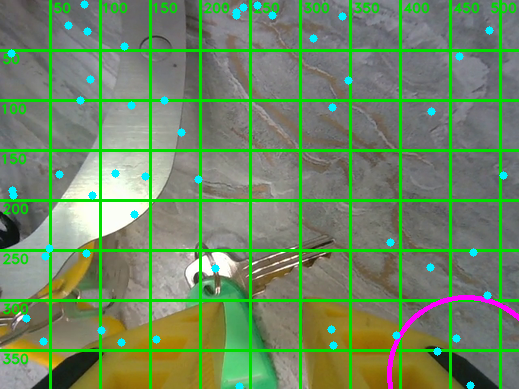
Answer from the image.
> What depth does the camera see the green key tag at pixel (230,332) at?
roughly 10.6 centimetres
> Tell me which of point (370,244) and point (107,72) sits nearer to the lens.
point (370,244)
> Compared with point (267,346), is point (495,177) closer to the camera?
yep
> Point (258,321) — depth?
roughly 10.7 centimetres
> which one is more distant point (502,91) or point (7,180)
point (7,180)
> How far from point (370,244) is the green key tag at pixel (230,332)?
roughly 5.4 centimetres
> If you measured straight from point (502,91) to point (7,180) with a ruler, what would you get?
roughly 18.1 centimetres
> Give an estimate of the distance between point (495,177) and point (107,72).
roughly 13.0 centimetres
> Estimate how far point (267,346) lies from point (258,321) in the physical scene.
roughly 0.9 centimetres
